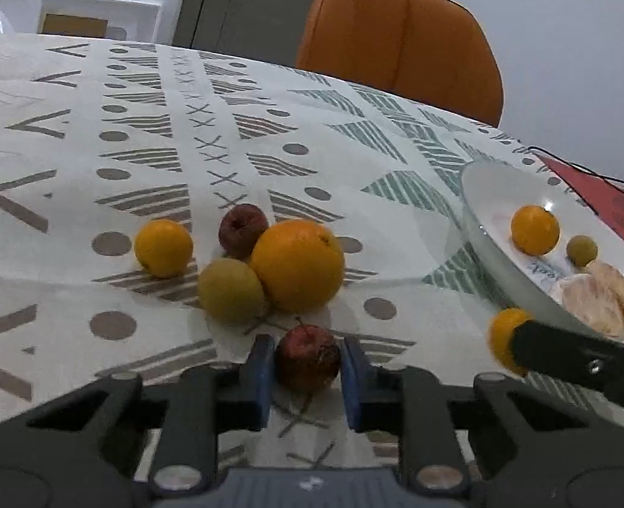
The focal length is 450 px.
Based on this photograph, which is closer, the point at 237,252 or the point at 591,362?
the point at 591,362

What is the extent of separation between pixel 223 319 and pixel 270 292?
0.073 ft

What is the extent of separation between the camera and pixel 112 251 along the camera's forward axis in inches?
7.24

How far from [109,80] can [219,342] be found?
0.846 ft

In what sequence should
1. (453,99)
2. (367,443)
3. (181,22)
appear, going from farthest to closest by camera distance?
(181,22)
(453,99)
(367,443)

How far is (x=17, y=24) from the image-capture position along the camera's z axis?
120.1 centimetres

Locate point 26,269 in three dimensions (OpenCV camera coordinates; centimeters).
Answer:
(-11.7, 0.7, 15.7)

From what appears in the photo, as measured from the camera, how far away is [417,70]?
0.800 metres

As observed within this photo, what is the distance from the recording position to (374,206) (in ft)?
0.944

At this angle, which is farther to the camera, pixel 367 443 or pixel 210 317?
pixel 210 317

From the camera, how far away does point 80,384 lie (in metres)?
0.133

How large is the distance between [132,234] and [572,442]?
189 millimetres

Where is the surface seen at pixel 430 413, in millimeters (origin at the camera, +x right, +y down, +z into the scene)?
(23, 31, 82)

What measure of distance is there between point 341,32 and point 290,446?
26.17 inches

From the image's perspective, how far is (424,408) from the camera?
0.084m

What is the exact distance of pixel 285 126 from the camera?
32.4 cm

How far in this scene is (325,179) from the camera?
0.296m

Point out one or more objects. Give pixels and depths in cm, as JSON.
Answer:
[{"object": "small apple", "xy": [308, 358], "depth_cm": 14.2}]
